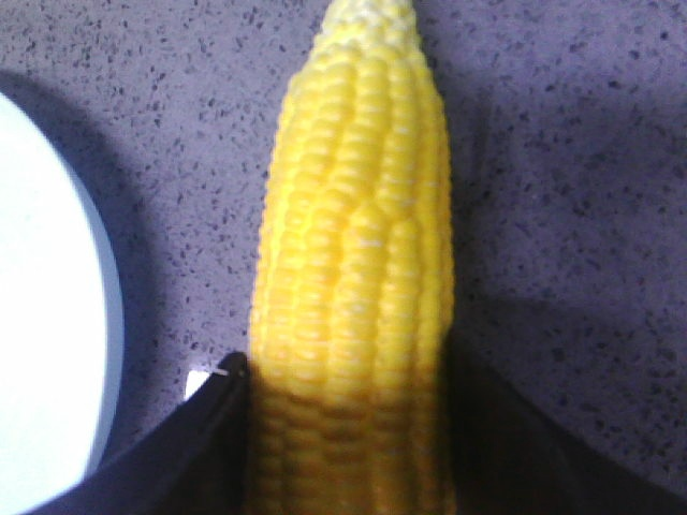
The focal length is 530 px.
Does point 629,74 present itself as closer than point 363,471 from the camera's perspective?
No

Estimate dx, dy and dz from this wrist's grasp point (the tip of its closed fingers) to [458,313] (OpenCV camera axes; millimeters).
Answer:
(28, -14, 23)

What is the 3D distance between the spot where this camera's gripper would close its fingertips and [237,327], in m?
0.05

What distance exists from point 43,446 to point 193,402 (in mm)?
100

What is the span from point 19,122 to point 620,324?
0.562 ft

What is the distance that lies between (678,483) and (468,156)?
0.09m

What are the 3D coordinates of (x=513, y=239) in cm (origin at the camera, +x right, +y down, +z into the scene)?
(4.5, -0.1, 13.9)

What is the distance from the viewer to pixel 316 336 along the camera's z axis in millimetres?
99

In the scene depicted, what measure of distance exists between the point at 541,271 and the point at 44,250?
0.473 feet

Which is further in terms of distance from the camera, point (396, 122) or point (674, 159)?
point (674, 159)

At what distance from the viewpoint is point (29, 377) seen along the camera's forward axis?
6.42 inches

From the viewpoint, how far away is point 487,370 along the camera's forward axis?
0.301 ft

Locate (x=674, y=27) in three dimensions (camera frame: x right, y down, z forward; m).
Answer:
(0.086, -0.056, 0.136)

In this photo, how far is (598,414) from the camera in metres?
0.13

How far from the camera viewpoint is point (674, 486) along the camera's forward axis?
124mm

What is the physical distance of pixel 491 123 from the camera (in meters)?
0.14

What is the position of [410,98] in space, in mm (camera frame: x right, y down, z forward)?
(15, -31, 111)

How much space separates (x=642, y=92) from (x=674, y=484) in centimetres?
9.6

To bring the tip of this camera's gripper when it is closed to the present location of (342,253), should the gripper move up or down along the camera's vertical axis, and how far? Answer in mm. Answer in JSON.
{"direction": "up", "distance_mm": 30}

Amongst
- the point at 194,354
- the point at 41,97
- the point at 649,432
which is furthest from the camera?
the point at 41,97

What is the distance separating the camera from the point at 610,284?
0.435ft

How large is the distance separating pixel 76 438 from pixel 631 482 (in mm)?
138

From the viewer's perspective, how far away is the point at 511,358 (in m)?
0.14

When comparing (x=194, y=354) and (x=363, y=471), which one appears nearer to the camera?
(x=363, y=471)

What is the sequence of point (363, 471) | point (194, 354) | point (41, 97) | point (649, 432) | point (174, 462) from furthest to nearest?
point (41, 97), point (194, 354), point (649, 432), point (363, 471), point (174, 462)

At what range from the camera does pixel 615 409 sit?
12.9 centimetres

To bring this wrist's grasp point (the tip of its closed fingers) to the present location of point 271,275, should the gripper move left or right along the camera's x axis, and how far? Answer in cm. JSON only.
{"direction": "left", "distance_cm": 1.8}
